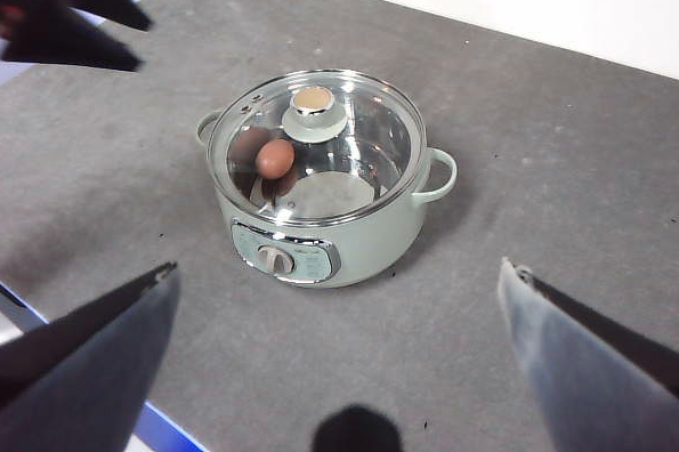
Operator: Tell me how far into the scene the pot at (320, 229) sits, measured from the camera.
A) 241 centimetres
B) 142 centimetres
C) 49 centimetres
D) 83 centimetres
Robot: C
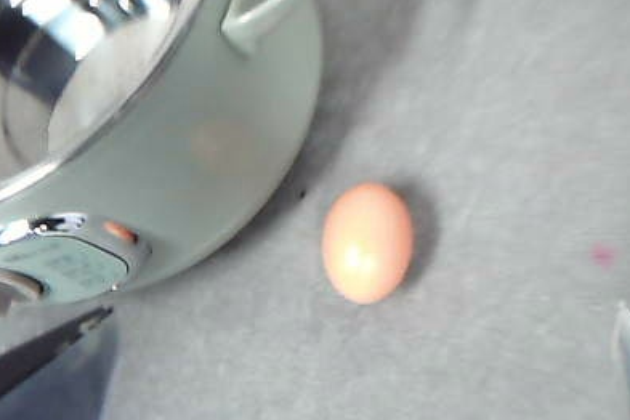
Operator: Tell me how far into the scene the open pot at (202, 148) sits, measured from the camera.
A) 141 centimetres
B) 66 centimetres
C) 31 centimetres
Robot: C
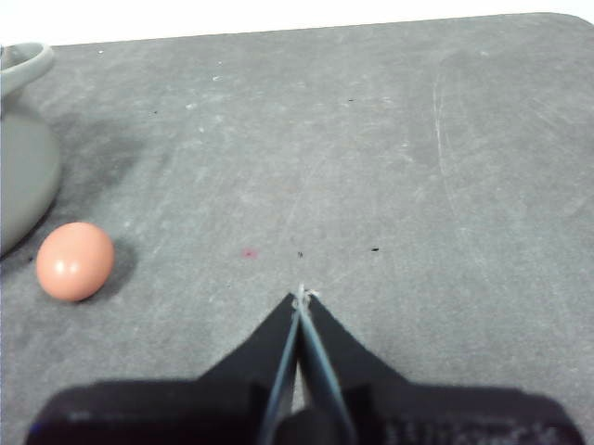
Operator: Tell me how far into the scene the egg sits, measured from the camera.
A) 25 centimetres
B) 47 centimetres
C) 88 centimetres
D) 164 centimetres
Robot: A
